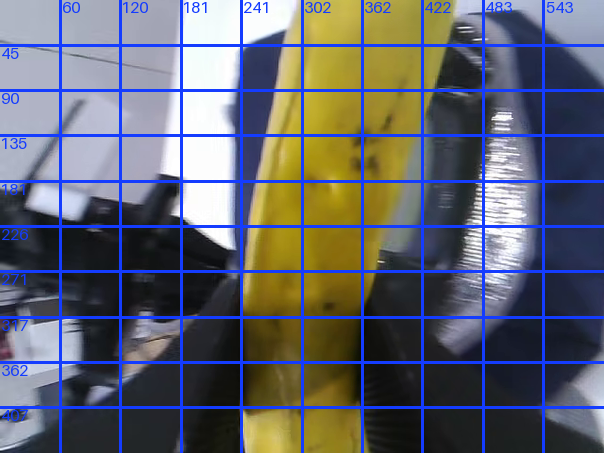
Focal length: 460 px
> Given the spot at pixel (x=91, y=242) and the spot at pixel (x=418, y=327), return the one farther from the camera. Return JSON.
{"estimate": "spot at pixel (x=91, y=242)"}
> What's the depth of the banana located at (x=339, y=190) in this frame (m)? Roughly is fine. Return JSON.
{"estimate_m": 0.09}
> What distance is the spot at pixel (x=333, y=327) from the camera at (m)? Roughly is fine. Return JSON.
{"estimate_m": 0.09}
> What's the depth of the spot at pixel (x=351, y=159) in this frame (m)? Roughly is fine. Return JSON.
{"estimate_m": 0.08}
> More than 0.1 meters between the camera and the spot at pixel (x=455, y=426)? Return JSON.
{"estimate": false}
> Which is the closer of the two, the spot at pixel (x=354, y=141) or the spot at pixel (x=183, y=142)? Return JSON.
{"estimate": "spot at pixel (x=354, y=141)"}
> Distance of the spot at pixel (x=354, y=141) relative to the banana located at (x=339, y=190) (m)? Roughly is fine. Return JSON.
{"estimate_m": 0.01}
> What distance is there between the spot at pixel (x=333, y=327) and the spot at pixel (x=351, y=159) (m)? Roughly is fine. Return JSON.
{"estimate_m": 0.03}
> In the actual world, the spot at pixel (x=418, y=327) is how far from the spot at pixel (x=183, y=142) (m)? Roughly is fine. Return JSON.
{"estimate_m": 0.65}
